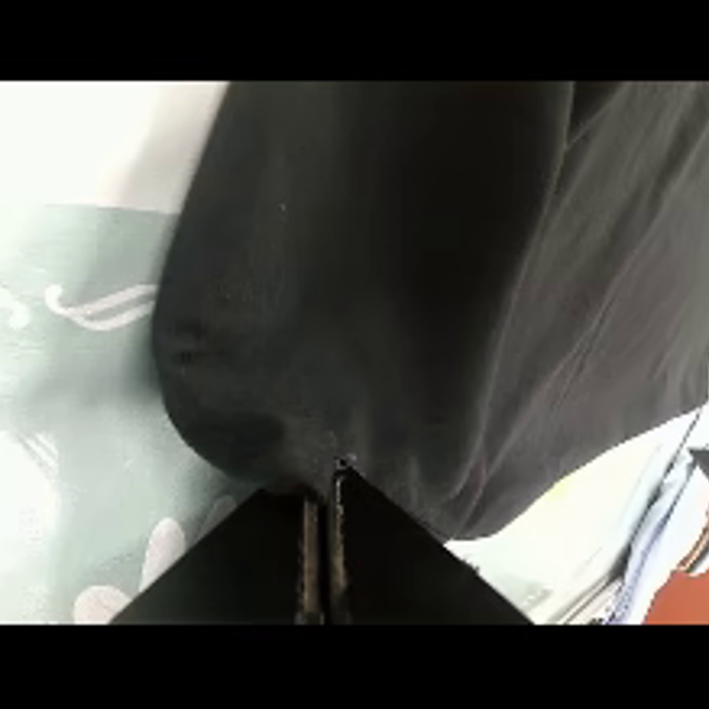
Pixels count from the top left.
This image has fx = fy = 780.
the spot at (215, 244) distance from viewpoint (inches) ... 6.5
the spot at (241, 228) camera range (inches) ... 6.7
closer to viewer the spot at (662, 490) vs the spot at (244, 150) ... spot at (244, 150)
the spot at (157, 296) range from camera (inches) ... 6.3
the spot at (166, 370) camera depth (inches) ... 6.7
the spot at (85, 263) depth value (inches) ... 5.7
